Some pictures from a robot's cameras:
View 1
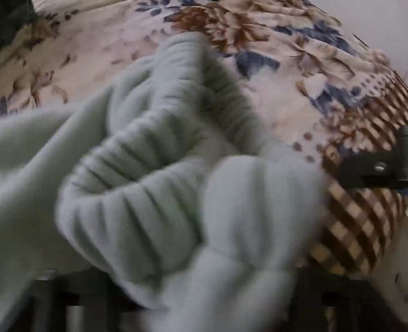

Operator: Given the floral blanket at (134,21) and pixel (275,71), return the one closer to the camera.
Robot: I'd say pixel (275,71).
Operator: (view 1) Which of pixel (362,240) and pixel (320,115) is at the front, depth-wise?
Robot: It's pixel (362,240).
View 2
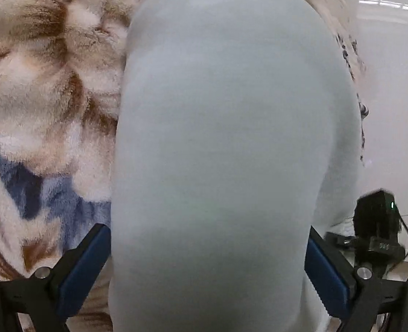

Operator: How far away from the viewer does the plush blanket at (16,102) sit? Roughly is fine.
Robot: It's 9cm away.
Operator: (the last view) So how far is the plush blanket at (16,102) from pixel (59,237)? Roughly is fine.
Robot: About 9cm.
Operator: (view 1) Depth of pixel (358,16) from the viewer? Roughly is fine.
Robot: The camera is 30cm from pixel (358,16).
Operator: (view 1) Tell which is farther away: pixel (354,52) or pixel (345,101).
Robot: Pixel (354,52) is further.
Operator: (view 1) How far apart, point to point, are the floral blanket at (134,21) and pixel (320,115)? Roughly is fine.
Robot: Around 33cm, point to point.
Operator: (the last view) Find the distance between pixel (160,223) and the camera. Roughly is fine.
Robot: Roughly 9cm.
